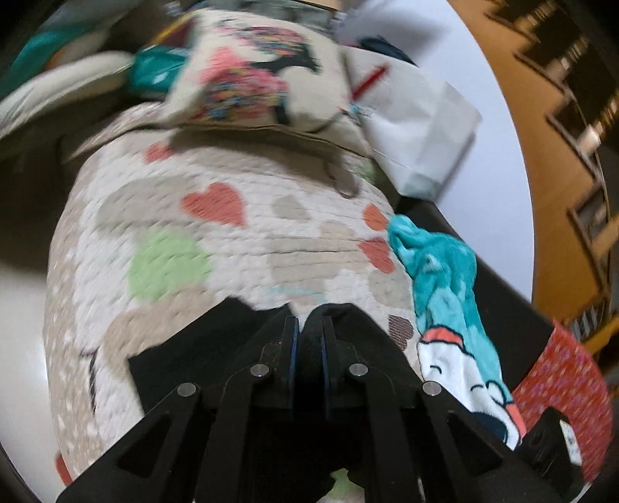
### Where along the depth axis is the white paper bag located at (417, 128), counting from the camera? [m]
~0.466 m

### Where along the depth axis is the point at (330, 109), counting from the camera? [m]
~0.343 m

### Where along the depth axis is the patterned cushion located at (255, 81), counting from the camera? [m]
~0.270 m

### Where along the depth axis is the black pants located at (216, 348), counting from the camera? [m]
~0.186 m

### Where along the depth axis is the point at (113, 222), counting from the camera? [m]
~0.201 m

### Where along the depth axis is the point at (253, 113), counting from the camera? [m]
~0.297 m

